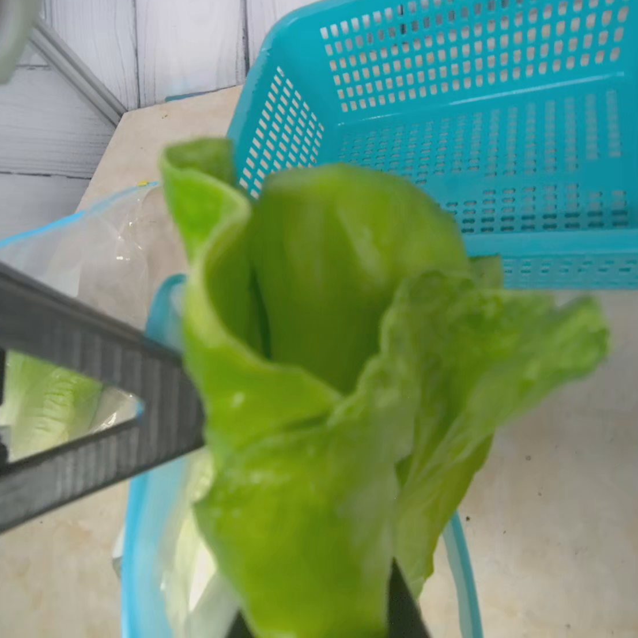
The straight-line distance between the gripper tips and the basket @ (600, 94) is 397 mm.
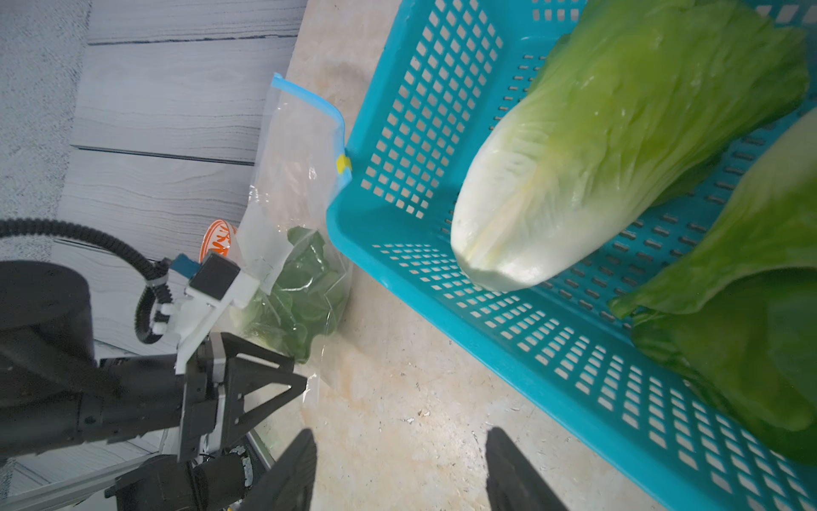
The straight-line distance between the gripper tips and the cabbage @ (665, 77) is 171 mm.
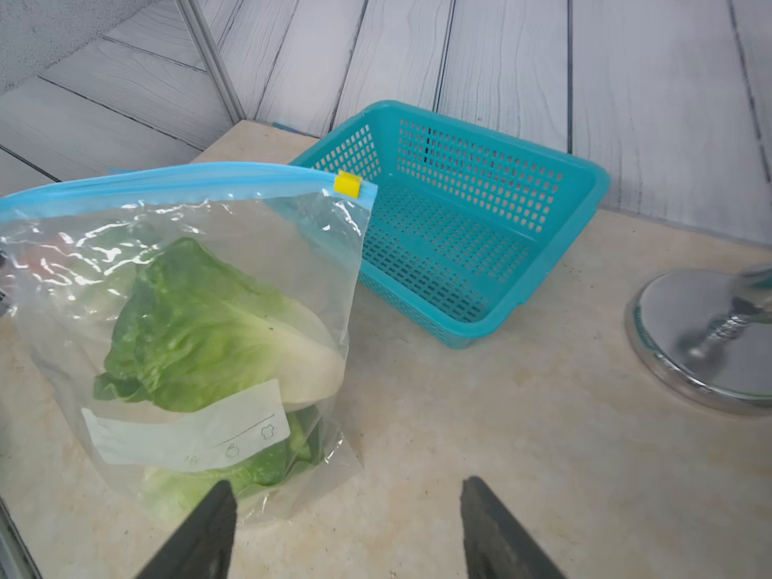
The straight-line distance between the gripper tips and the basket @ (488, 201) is 443 mm.
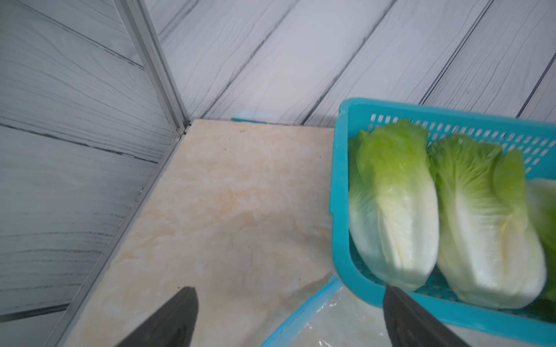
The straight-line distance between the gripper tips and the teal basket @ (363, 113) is 262 mm.
